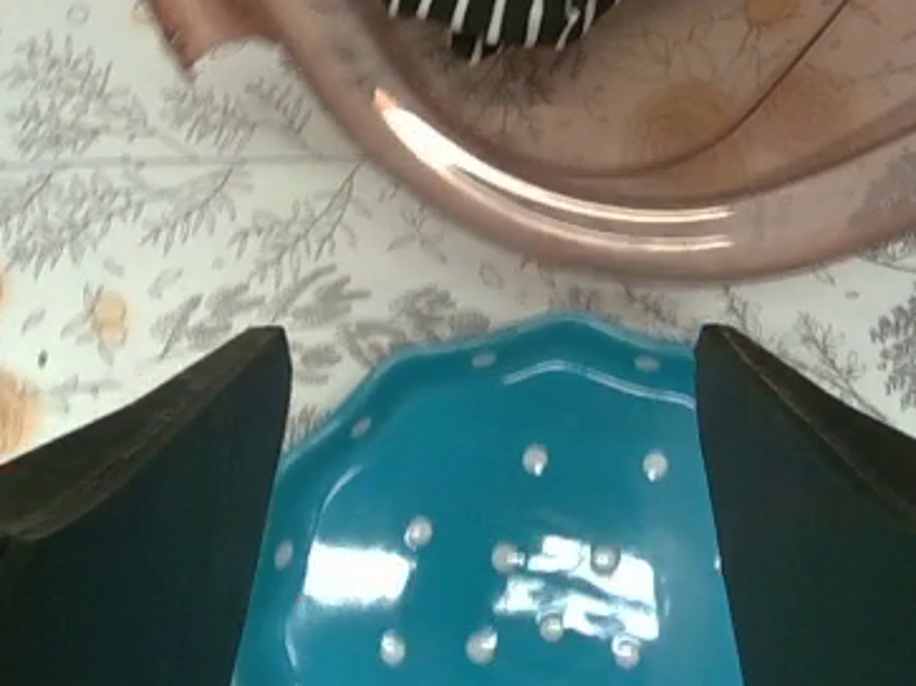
### Find: distance between gripper tips and the blue dotted plate near (536,614). Roughly is fine.
Looks like 18 cm.

